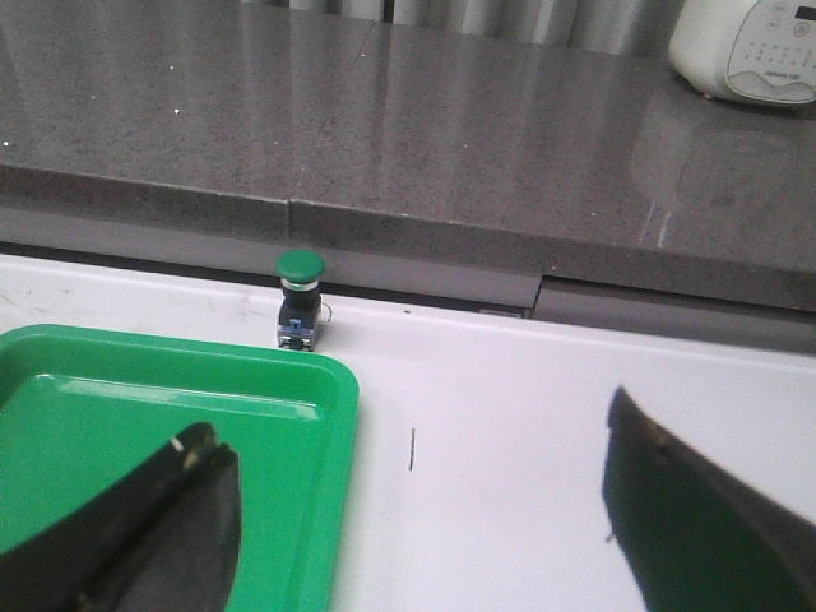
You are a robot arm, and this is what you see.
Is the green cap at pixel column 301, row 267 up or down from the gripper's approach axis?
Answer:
down
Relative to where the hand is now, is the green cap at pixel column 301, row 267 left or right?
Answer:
left
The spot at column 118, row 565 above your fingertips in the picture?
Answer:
no
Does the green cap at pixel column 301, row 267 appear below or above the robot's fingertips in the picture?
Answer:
above
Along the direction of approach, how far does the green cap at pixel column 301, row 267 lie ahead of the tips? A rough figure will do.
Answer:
about 0.36 metres
